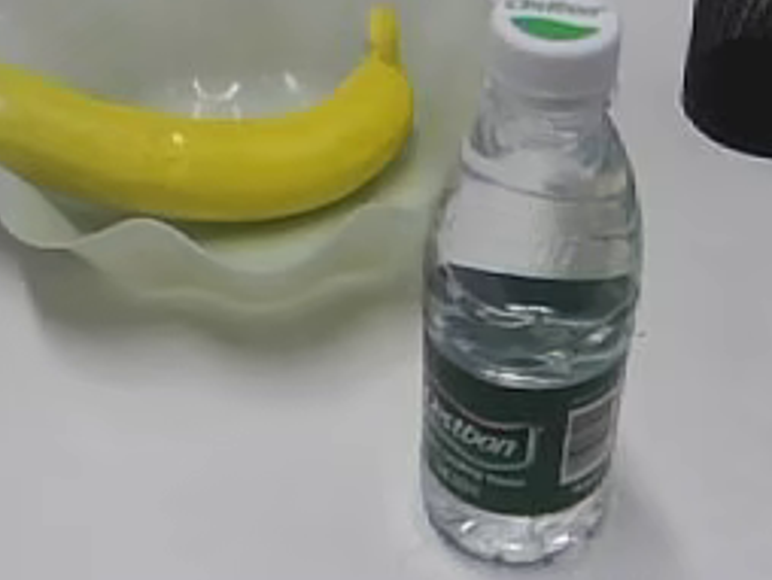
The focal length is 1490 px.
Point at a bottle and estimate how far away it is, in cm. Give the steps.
Pixel: (533, 253)
Edge pixels: (426, 272), (636, 279)
Size in pixels = √((636 - 426)² + (279 - 272)²) = 210 px
Actual size ≈ 5.4 cm
Distance from the camera = focal length × actual size / size in pixels = 1490 × 5.4 / 210 = 38.3 cm
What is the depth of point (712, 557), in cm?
46.1
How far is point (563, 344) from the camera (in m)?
0.39
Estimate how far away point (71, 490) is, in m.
0.46
